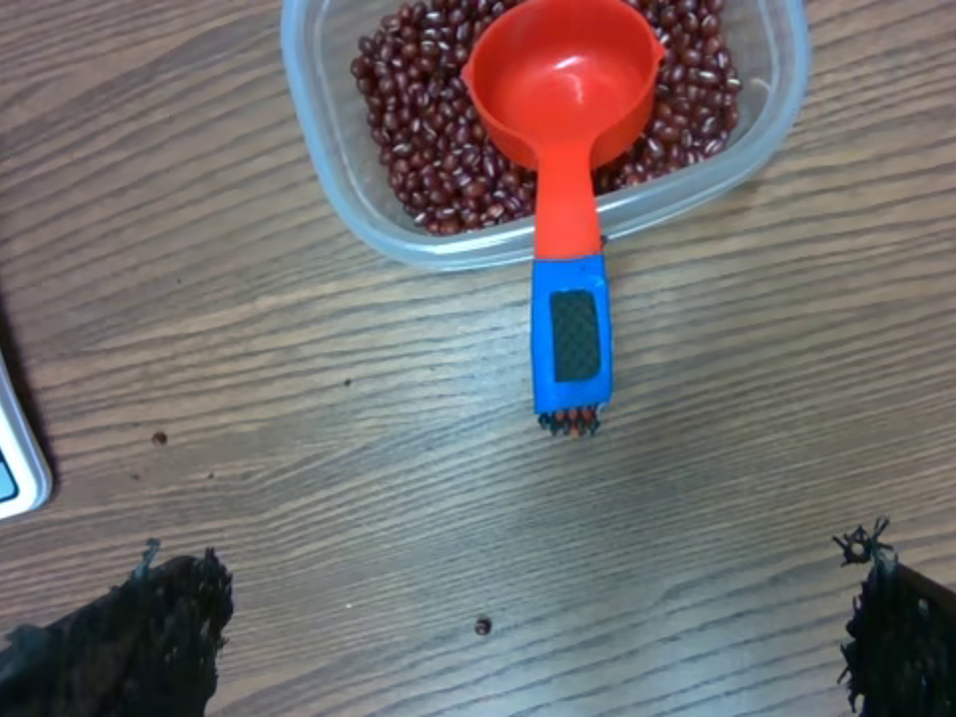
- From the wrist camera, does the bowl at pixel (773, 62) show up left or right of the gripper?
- Should be right.
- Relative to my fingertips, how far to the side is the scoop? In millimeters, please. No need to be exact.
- 6 mm to the right or so.
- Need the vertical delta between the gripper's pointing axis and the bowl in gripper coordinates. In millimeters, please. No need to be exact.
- Target offset 71 mm up.
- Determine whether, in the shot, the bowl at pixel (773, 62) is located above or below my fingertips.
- The bowl at pixel (773, 62) appears above the fingertips in the shot.
